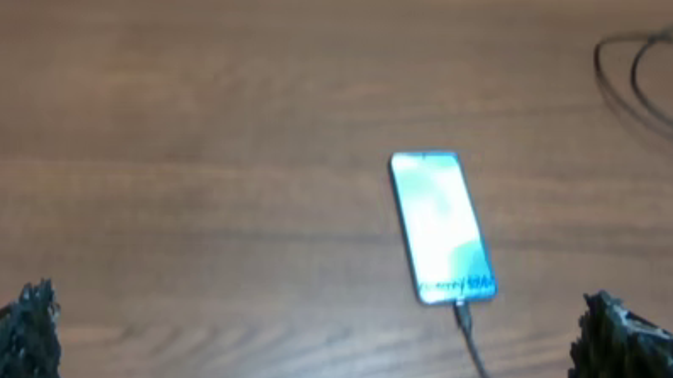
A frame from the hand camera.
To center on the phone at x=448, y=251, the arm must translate right.
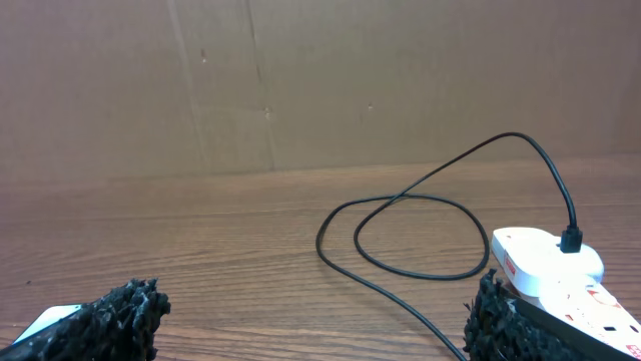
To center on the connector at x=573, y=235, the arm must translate right.
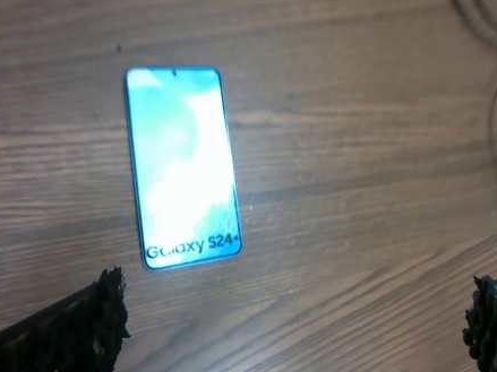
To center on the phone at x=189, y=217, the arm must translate left.
